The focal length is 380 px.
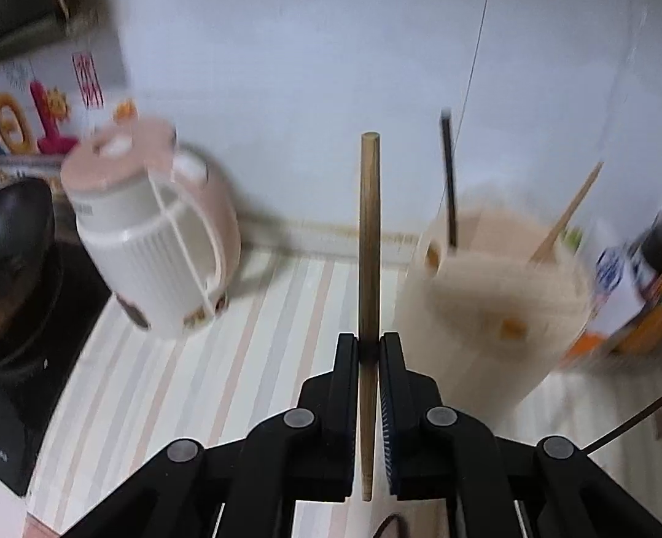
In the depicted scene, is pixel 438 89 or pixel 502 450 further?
pixel 438 89

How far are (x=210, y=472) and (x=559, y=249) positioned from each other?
1.003 feet

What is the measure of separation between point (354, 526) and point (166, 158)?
394 mm

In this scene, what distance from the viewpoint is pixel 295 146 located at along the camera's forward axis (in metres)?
0.420

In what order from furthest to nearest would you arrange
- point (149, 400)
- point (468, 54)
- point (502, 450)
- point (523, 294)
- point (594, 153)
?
point (149, 400) → point (594, 153) → point (468, 54) → point (523, 294) → point (502, 450)

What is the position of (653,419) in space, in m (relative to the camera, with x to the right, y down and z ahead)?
(0.443, 0.224, 0.358)

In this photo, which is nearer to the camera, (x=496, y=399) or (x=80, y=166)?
(x=496, y=399)

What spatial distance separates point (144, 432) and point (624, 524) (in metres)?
0.459

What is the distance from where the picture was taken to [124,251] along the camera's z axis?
33.6 centimetres

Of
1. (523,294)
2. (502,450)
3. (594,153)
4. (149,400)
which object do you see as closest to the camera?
(502,450)

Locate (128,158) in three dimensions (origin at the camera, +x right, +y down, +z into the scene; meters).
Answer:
(-0.190, -0.098, 0.305)

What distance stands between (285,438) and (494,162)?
0.394 meters

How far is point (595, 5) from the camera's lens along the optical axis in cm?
21.9

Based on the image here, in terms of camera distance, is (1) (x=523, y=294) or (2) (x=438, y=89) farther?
(2) (x=438, y=89)

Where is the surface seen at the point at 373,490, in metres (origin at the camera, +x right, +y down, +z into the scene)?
(0.039, 0.233, 0.349)

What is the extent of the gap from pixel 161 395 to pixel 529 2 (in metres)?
0.569

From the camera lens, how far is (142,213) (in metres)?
0.324

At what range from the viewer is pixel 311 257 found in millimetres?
550

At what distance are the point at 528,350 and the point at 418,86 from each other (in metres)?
0.264

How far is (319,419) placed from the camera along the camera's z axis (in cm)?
8.0

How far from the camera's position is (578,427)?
373 millimetres

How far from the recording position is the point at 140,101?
1.311 feet

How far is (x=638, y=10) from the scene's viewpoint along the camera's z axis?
203 mm
